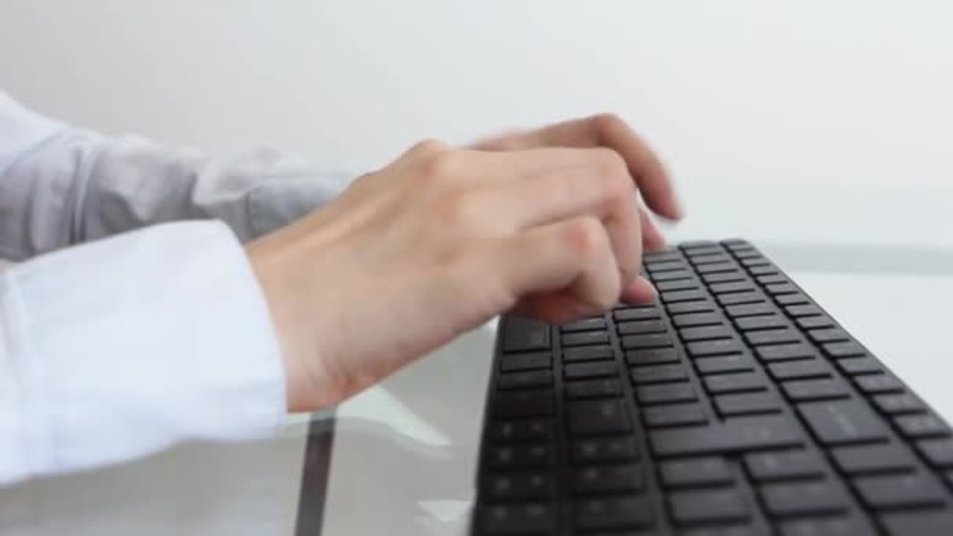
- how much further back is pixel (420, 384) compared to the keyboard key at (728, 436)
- 124 mm
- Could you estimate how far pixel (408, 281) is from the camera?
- 366 mm
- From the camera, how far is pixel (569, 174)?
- 395 mm
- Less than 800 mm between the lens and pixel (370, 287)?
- yep
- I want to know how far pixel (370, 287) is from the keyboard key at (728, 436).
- 97 mm
